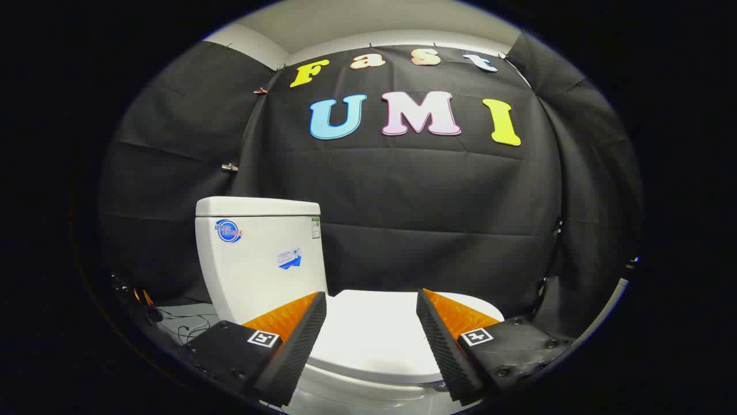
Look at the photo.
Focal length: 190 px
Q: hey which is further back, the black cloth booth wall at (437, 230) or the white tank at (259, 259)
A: the black cloth booth wall
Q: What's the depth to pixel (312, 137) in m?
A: 0.862 meters
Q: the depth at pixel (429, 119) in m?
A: 0.749 meters
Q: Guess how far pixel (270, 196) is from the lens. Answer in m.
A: 0.906 meters
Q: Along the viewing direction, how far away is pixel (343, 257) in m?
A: 0.814 meters
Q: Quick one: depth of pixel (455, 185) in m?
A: 0.722 meters
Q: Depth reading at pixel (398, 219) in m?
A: 0.768 meters
